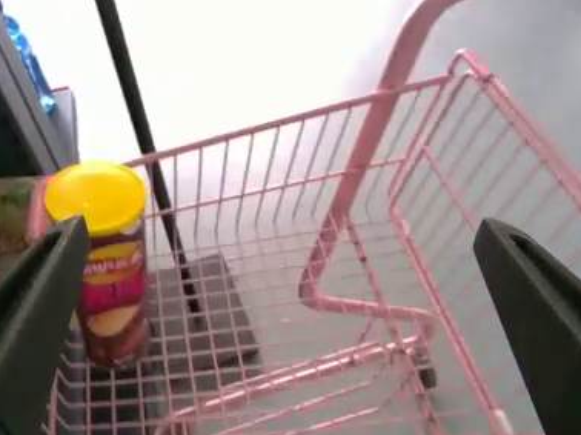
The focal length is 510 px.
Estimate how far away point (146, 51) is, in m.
1.94
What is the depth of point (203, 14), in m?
2.07
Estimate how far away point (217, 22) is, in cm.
203.1
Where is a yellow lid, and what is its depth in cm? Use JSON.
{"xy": [97, 189], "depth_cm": 34.7}
